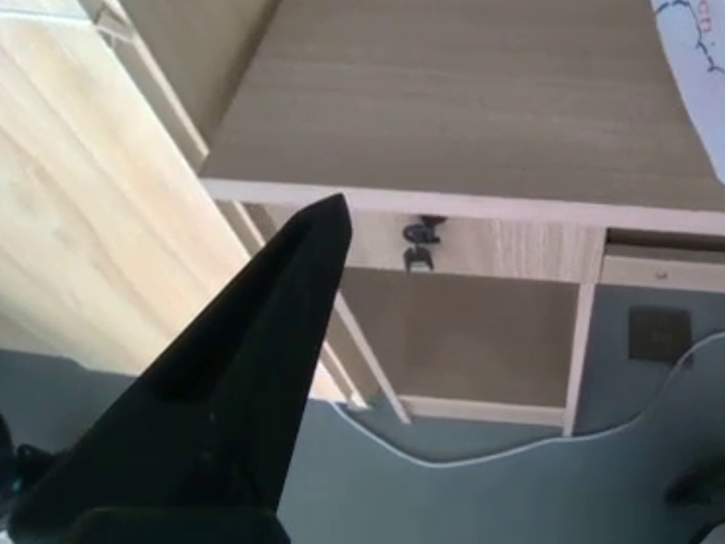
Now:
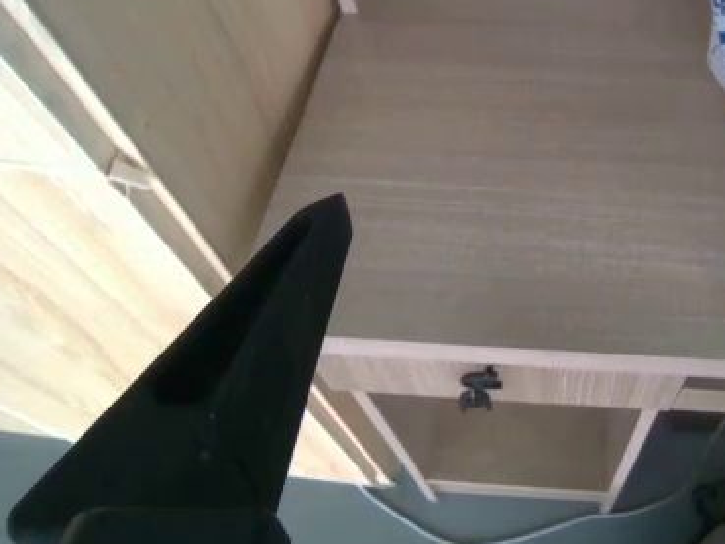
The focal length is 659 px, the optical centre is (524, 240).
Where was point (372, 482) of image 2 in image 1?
[348, 400]
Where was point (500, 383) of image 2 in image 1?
[438, 239]
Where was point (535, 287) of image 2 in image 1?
[468, 148]
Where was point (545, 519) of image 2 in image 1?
[512, 440]
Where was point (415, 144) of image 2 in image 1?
[372, 38]
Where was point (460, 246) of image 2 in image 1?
[405, 116]
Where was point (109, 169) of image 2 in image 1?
[97, 19]
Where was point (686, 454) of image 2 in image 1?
[647, 384]
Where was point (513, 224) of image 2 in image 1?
[453, 100]
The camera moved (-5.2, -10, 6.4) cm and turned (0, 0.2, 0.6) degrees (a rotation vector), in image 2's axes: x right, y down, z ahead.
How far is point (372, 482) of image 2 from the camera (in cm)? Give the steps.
Match in image 1: (348, 400)
Lens distortion: small
With the camera's turn undone = (348, 400) rotated by (0, -0.2, -0.6) degrees = (347, 402)
Shift in y = 402 − 482 = -80 px
Pixels from centre = 402 − 240 = 162 px
Depth = (focal length × move down − pixels from centre × move ahead) ÷ shift = (659 × (-10) − 162 × 6.4) ÷ (-80) = (-6590 − 1036.8) ÷ (-80) = -7626.8 ÷ (-80) = 95.3 cm
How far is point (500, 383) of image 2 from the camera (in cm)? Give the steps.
Match in image 1: (438, 239)
Lens distortion: small
With the camera's turn undone = (438, 239) rotated by (0, -0.2, -0.6) degrees = (436, 240)
Shift in y = 240 − 383 = -143 px
Pixels from centre = 240 − 240 = 0 px
Depth = (focal length × move down − pixels from centre × move ahead) ÷ shift = (659 × (-10) − 0 × 6.4) ÷ (-143) = (-6590 − 0) ÷ (-143) = -6590 ÷ (-143) = 46.1 cm
